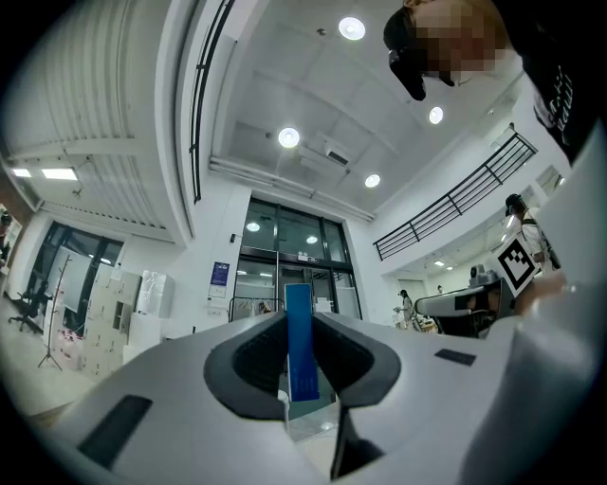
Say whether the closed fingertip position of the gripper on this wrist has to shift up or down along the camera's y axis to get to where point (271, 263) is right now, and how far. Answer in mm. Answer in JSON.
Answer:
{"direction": "down", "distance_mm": 466}

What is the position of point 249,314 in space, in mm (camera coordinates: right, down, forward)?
(-953, 1386, 2541)

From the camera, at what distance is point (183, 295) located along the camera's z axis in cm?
202.8

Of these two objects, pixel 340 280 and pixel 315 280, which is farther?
pixel 340 280

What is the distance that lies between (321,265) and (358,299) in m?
1.642

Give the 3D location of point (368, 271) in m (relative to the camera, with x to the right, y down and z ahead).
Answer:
(2.322, 0.959, 4.481)

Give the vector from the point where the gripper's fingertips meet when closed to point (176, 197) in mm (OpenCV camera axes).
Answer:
(-1681, -678, 1457)

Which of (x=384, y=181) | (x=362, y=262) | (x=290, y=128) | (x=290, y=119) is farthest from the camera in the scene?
(x=384, y=181)

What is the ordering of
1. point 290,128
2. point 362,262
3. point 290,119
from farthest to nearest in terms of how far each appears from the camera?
point 362,262
point 290,119
point 290,128

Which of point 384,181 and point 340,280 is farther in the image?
point 384,181

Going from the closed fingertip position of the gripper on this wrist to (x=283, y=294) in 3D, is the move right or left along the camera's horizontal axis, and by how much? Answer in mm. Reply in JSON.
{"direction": "left", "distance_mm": 378}

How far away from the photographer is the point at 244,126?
341.3 centimetres

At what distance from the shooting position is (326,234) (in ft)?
16.639

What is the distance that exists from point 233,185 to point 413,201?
6.063 metres

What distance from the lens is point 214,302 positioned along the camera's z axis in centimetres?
224.1

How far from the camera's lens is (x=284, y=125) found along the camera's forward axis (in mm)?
3514

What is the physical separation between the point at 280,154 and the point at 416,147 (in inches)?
196.41

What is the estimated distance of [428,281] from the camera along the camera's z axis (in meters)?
6.338

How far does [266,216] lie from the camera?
419.1 centimetres

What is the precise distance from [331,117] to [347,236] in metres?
3.957

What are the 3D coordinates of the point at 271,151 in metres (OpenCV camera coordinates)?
(-0.892, -3.008, 4.176)

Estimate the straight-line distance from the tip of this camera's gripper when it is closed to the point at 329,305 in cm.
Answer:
391.0

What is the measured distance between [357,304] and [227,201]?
4.739 metres

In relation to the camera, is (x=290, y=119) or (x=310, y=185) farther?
(x=310, y=185)

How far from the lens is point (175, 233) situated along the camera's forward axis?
1.996 metres

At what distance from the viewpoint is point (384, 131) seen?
3594 mm

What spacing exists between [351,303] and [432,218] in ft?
12.256
